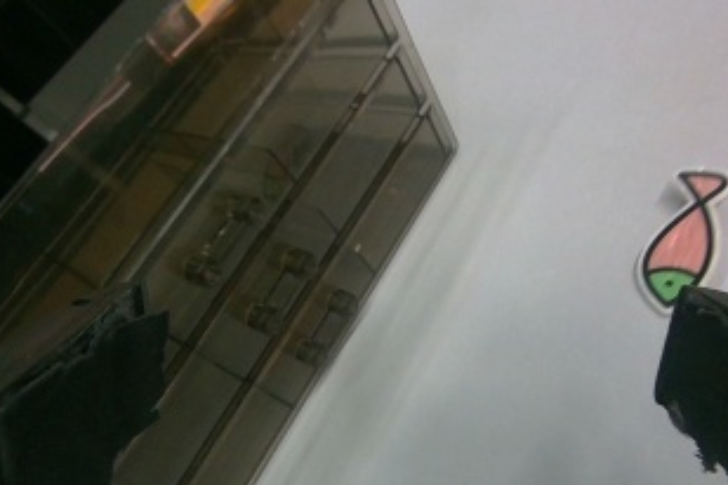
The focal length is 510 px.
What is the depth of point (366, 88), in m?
0.207
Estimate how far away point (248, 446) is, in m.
0.213
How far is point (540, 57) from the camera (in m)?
0.270
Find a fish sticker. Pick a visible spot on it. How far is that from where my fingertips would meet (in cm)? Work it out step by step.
Where the fingertips would meet: at (401, 316), depth ≈ 11.4 cm
Fish sticker: at (679, 255), depth ≈ 18.3 cm
Ahead = object depth - fingertip depth = 18.3 - 11.4 = 6.9 cm
Right of the fingertips ≈ 10.6 cm
Down from the fingertips ≈ -1.7 cm
Straight-line distance = √(ahead² + right² + down²) = √(6.9² + 10.6² + (-1.7)²) = 12.8 cm
